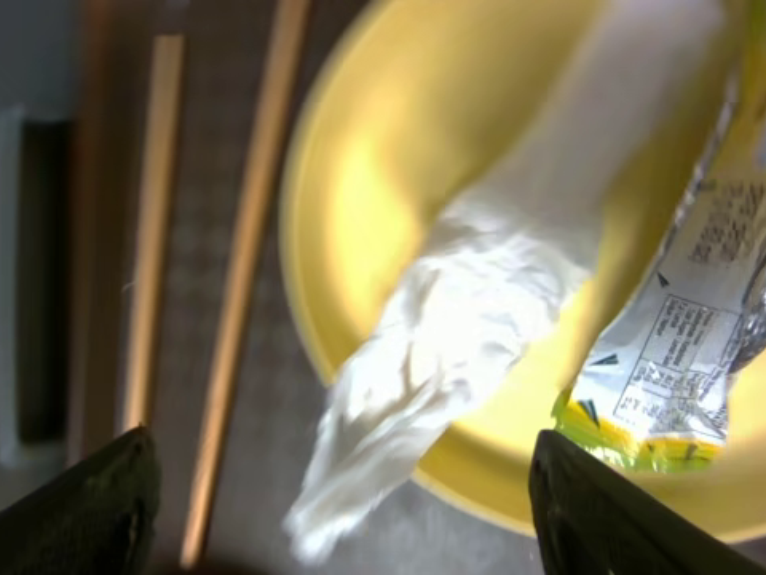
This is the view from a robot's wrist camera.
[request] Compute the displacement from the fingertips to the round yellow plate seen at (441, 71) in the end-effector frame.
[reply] Should be 3.3 centimeters to the right, 6.5 centimeters up and 11.2 centimeters forward.
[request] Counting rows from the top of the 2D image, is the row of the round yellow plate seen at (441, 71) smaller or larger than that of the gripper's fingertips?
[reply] The row number is smaller for the round yellow plate seen at (441, 71).
